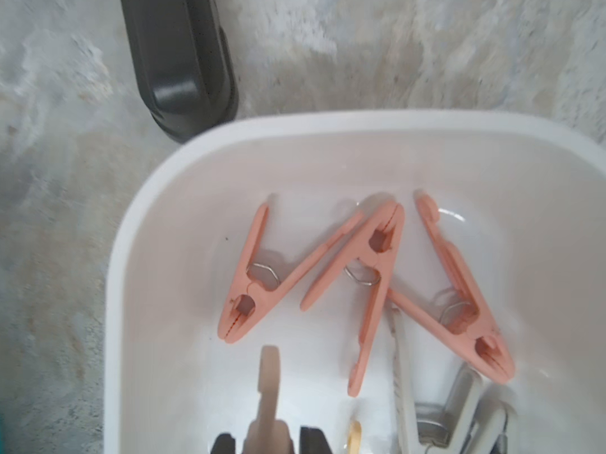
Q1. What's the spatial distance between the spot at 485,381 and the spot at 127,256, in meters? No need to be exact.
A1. 0.15 m

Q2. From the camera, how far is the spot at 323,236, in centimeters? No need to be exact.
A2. 17 cm

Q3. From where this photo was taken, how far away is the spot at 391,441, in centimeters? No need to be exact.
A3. 17 cm

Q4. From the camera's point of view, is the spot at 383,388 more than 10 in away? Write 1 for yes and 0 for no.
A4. 0

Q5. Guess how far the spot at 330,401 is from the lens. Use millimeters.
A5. 173 mm

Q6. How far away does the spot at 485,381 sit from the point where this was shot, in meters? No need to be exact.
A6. 0.17 m

